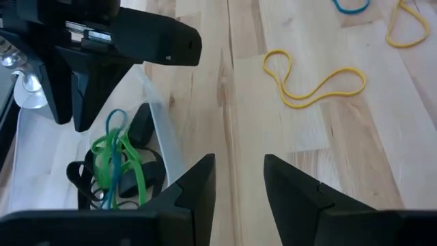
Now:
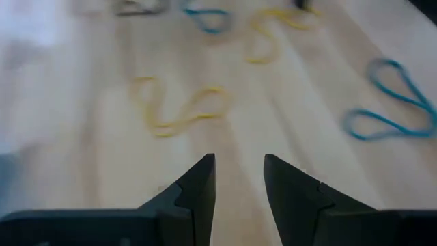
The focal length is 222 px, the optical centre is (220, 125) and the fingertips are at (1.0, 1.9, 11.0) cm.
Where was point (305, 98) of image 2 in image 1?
out of view
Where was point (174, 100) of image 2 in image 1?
[306, 76]
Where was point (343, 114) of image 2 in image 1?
out of view
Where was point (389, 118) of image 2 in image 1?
out of view
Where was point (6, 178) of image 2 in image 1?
[160, 121]
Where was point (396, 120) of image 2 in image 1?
out of view
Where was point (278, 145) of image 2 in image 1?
[423, 132]
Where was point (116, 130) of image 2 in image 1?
[248, 97]
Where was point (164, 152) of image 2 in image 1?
[295, 122]
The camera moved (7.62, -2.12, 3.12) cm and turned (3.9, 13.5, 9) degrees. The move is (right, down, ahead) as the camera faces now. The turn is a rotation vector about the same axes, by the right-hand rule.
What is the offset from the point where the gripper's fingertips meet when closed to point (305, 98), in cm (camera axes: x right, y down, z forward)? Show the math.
In image 1: out of view, so can't triangulate
Estimated depth: about 21.3 cm
Right of the camera = (x - centre x) * depth / focal length = (305 - 220) * 21.3 / 222 = 8.2 cm
Down from the camera = (y - centre y) * depth / focal length = (98 - 125) * 21.3 / 222 = -2.6 cm
From the fingertips = (right, down, depth) - fingertips = (8.2, -2.6, 21.3) - (1.0, 1.9, 11.0) = (7.2, -4.5, 10.3) cm
Is that point where the fingertips would close? no
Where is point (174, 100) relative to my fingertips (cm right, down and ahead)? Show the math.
In image 1: (306, 76)
Lens distortion: small
With the camera's turn undone = (306, 76) rotated by (-3.9, -13.5, -9) degrees = (243, 86)
Parallax in x = 243 - 174 = 69 px
Pixels from centre = 243 - 220 = 23 px
Depth = (focal length * move right - pixels from centre * move ahead) / parallax = (222 * 7.62 - 23 * 3.12) / 69 = (1691.64 - 71.76) / 69 = 1619.88 / 69 = 23.5 cm
Right of the camera = (x - centre x) * depth / focal length = (174 - 220) * 23.5 / 222 = -4.9 cm
Down from the camera = (y - centre y) * depth / focal length = (100 - 125) * 23.5 / 222 = -2.6 cm
From the fingertips = (right, down, depth) - fingertips = (-4.9, -2.6, 23.5) - (1.0, 1.9, 11.0) = (-5.9, -4.5, 12.5) cm
Is that point where the fingertips would close? no
